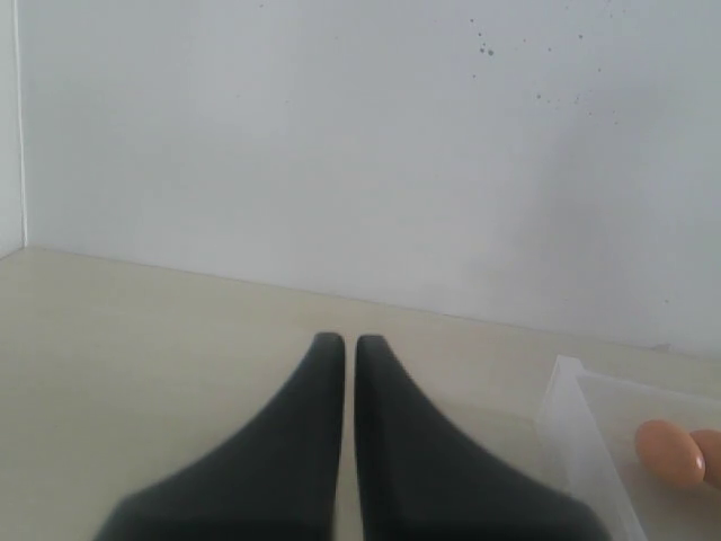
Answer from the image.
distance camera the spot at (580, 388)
It's roughly 448 mm from the lens.
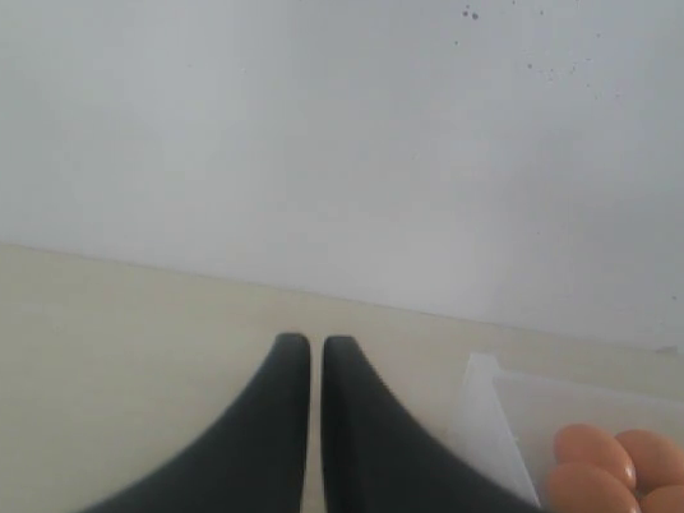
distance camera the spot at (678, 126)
It's roughly 604 mm from the lens.
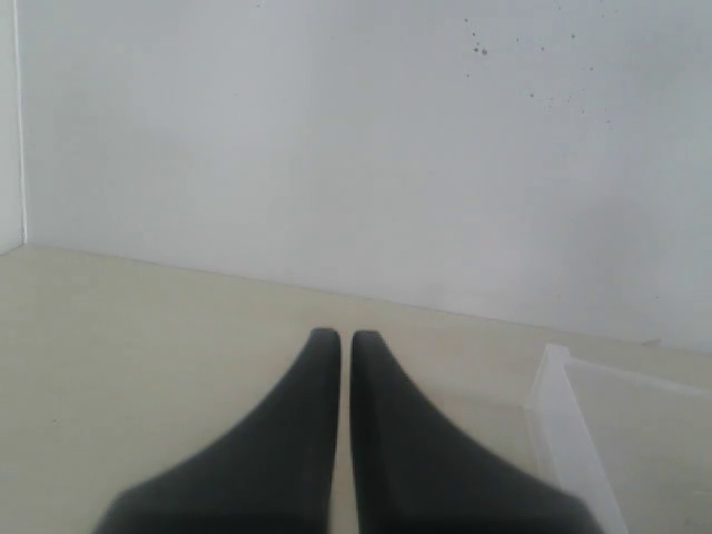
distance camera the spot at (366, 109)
It's roughly 602 mm from the lens.
